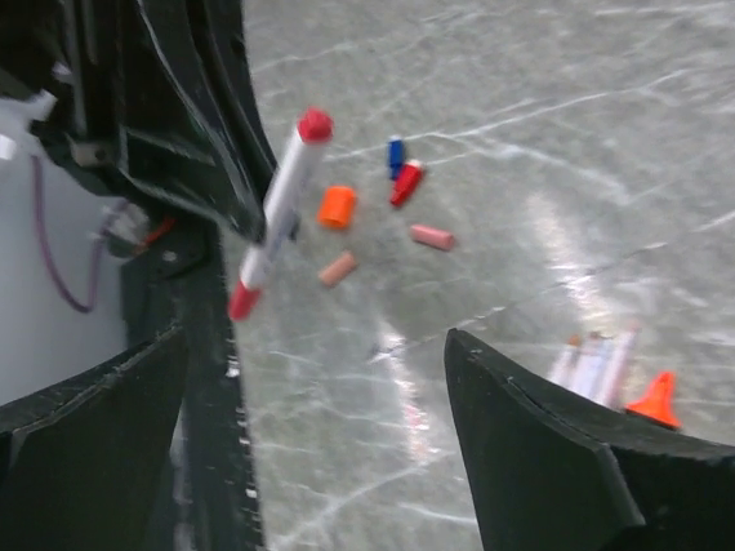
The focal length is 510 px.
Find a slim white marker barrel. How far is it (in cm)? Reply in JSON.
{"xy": [312, 136], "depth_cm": 17.0}
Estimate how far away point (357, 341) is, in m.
0.379
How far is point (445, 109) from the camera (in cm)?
42.0
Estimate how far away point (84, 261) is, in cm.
56.8
